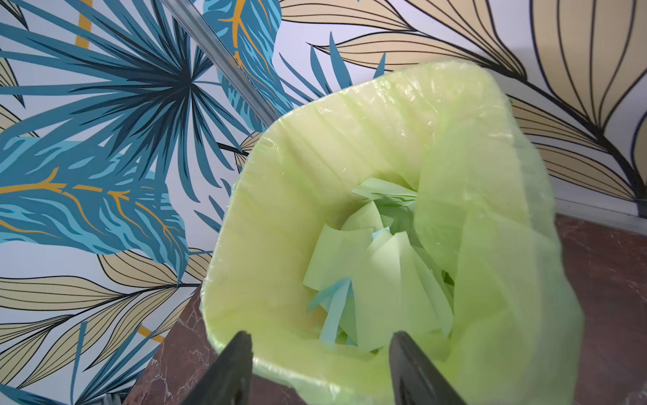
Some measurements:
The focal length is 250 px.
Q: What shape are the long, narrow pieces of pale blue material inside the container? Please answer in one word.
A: Strips
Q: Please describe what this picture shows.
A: A bin lined with a translucent yellowish-green bag holds pale green and blue scraps, with a leaf-patterned wall behind it and two dark gripper fingers at the lower edge.
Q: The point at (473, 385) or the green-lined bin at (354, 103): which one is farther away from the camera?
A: The green-lined bin at (354, 103)
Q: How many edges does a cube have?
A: A cube has twelve edges.
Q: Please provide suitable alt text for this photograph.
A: A lined waste bin containing paper-like scraps stands before a wall decorated with large leaves.
